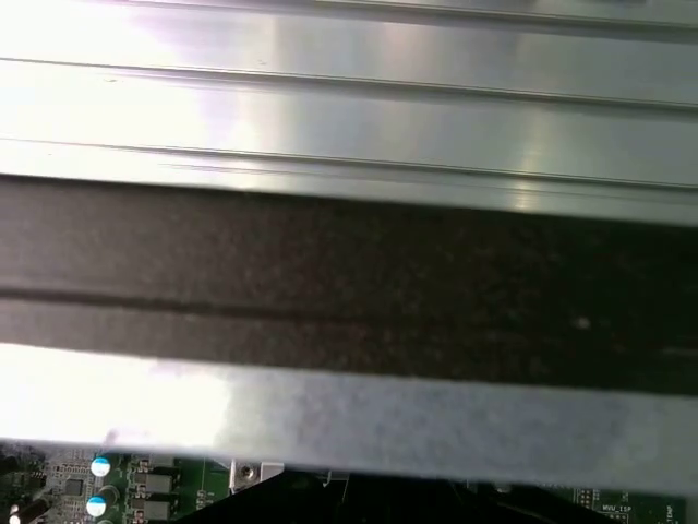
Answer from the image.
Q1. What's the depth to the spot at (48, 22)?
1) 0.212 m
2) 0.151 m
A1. 1)

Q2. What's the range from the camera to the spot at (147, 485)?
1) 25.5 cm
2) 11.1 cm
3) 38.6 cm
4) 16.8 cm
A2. 4)

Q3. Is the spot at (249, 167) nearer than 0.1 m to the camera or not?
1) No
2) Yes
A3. 1)

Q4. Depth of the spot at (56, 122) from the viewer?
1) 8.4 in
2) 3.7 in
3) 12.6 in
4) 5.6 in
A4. 1)

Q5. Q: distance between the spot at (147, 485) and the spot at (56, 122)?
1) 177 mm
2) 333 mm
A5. 1)

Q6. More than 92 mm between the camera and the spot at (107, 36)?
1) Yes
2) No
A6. 1)

